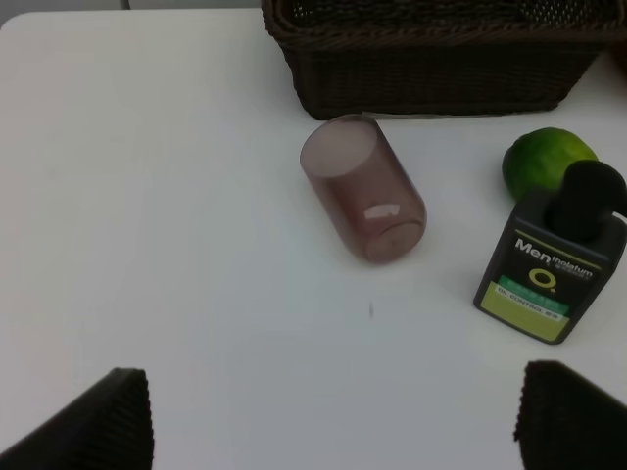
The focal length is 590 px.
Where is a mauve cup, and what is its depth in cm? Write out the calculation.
Location: (373, 205)
Endpoints: (325, 123), (402, 254)
Size in the image = sqrt((402 - 325)^2 + (254 - 123)^2) = 152 px
Actual size ≈ 11.2 cm
Distance from the camera = focal length * actual size / size in the image = 590 * 11.2 / 152 = 43.5 cm
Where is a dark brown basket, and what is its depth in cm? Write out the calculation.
Location: (458, 58)
Endpoints: (286, 59), (593, 59)
Size in the image = 593 - 286 = 307 px
Actual size ≈ 24.4 cm
Distance from the camera = focal length * actual size / size in the image = 590 * 24.4 / 307 = 46.9 cm
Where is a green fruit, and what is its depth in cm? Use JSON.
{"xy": [539, 159], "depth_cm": 44.2}
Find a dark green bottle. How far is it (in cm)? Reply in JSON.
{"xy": [560, 249], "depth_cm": 33.0}
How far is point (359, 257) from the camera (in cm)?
44.6
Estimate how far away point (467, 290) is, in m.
0.431
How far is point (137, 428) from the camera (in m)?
0.114
